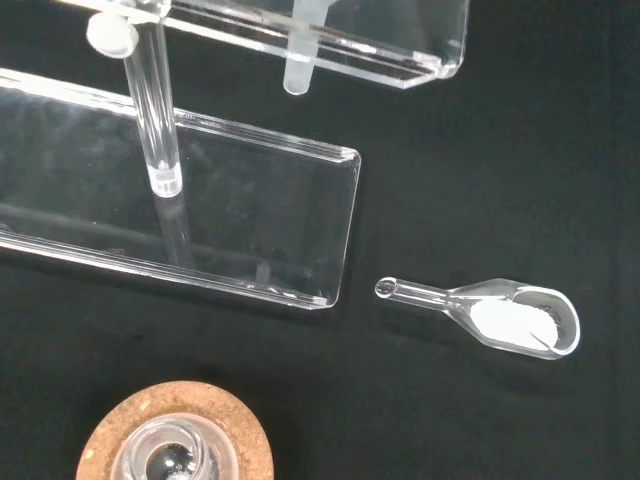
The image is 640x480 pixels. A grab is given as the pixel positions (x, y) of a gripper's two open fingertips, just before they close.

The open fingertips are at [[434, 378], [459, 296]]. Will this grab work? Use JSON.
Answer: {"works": false, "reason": "misses"}

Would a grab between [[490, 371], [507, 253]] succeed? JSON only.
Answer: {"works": true}

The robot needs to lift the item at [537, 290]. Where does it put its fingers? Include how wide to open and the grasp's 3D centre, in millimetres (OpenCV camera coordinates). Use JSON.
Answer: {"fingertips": [[495, 360], [513, 264]], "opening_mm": 55, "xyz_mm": [96, 37, 322]}

